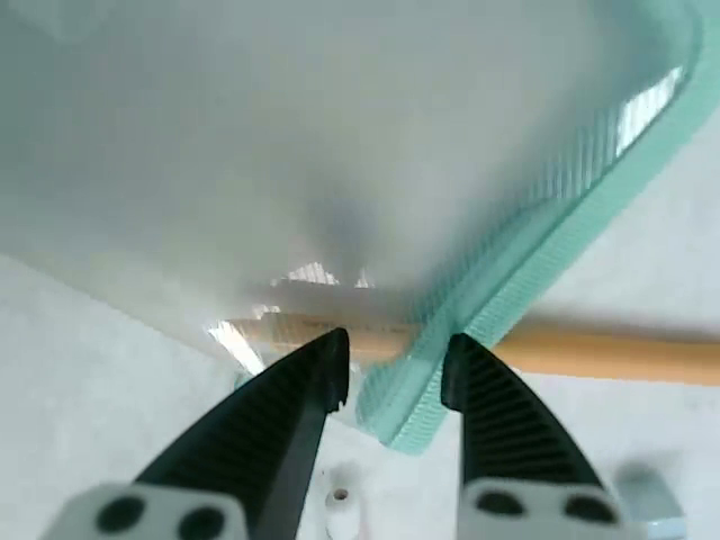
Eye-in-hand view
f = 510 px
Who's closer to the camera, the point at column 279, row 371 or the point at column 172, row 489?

point at column 172, row 489

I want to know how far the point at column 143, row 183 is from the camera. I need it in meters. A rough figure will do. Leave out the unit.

0.12

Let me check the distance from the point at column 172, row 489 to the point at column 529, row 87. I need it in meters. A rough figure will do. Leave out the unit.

0.11

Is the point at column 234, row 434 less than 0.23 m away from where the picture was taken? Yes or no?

yes

